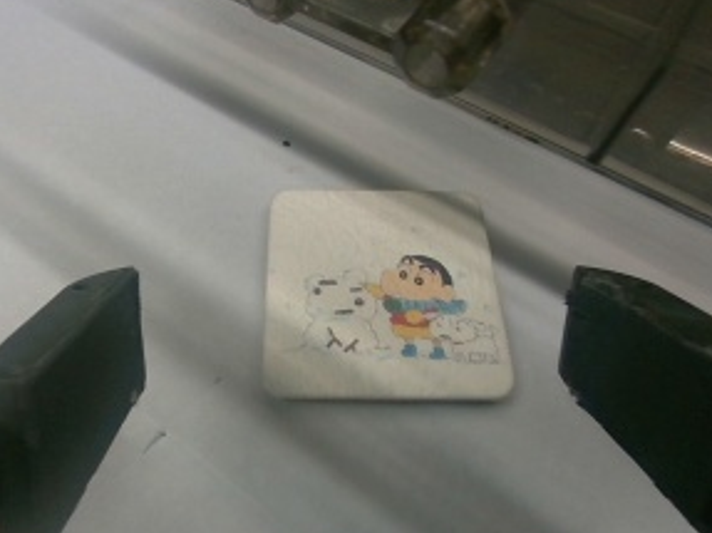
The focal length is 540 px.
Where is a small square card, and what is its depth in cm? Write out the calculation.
Pixel: (385, 321)
Opposite edges: (266, 295), (497, 295)
Apparent size = 497 − 266 = 231 px
Actual size ≈ 5.7 cm
Distance = focal length × actual size ÷ apparent size = 540 × 5.7 ÷ 231 = 13.3 cm
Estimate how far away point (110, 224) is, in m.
0.15
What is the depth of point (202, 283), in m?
0.14
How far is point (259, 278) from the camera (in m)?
0.14
